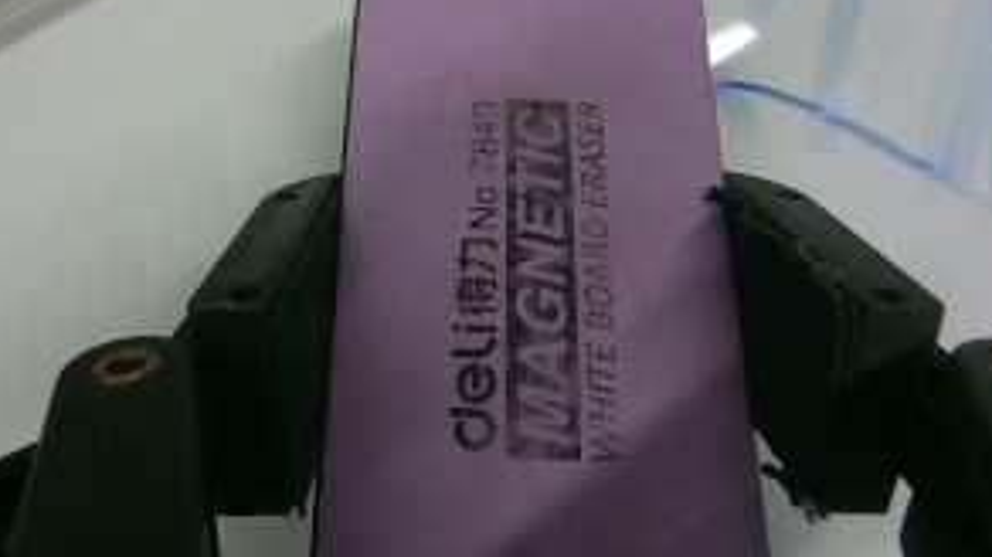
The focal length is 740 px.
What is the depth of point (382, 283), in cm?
8.2
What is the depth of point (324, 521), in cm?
7.4
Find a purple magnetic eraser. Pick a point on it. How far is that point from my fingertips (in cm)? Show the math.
Where the fingertips would meet: pixel (525, 249), depth ≈ 11.2 cm
Purple magnetic eraser: pixel (541, 480), depth ≈ 7.5 cm
Forward = object depth − fingertip depth = 7.5 − 11.2 = -3.7 cm
Right of the fingertips ≈ -0.2 cm
Down from the fingertips ≈ 2.1 cm
Total distance = √(forward² + right² + down²) = √((-3.7)² + (-0.2)² + 2.1²) = 4.3 cm
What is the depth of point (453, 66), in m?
0.091
